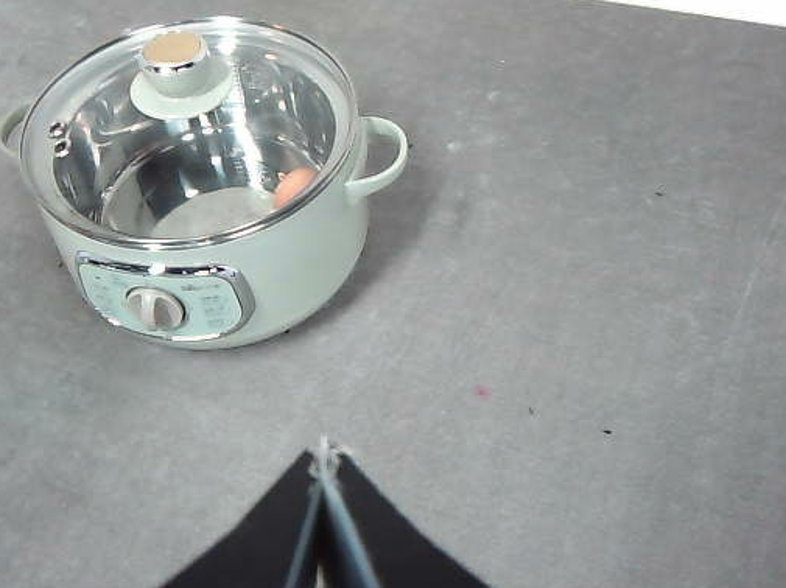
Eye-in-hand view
check: width of the pot < 40 cm? Yep.
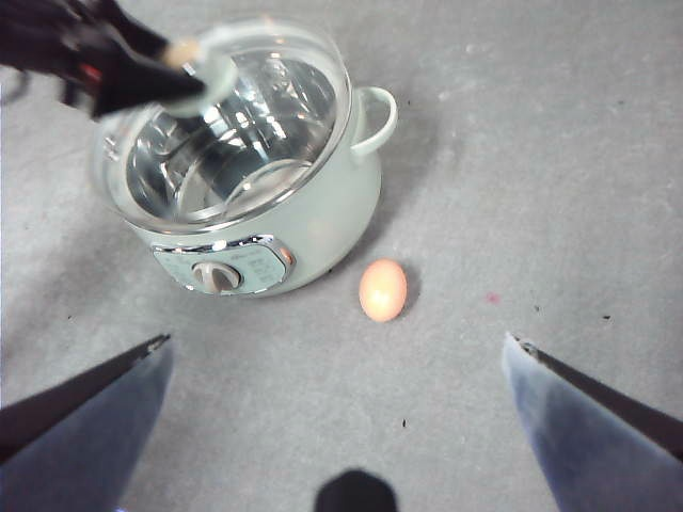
check: width of the egg < 3 cm? Nope.
